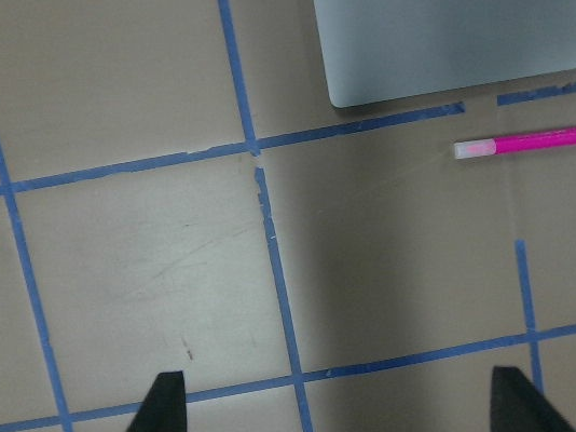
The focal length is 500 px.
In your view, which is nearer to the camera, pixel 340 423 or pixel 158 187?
pixel 158 187

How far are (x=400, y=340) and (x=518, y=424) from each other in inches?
15.42

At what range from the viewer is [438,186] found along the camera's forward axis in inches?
19.10

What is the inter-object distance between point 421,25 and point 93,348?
44.7cm

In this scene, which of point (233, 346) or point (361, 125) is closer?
point (361, 125)

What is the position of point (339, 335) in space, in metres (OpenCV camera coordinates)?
(0.052, 0.120, 0.507)

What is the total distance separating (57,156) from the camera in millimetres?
481

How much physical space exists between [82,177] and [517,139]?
0.417 meters

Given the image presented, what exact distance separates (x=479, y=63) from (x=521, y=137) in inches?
3.21

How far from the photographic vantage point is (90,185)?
48.6cm

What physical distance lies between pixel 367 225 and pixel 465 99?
0.152 metres

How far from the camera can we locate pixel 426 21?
1.493 feet

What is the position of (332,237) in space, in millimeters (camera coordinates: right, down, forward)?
(44, 21, 493)

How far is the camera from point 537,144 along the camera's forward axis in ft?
1.542

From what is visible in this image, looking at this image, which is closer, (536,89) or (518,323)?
(536,89)

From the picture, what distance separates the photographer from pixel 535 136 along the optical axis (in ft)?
1.543

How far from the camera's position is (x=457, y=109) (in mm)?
474

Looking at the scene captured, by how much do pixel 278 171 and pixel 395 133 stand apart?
118 millimetres

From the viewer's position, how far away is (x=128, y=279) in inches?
19.67

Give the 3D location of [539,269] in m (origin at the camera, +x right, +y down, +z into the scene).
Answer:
(0.251, 0.053, 0.497)

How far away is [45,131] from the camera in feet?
1.568
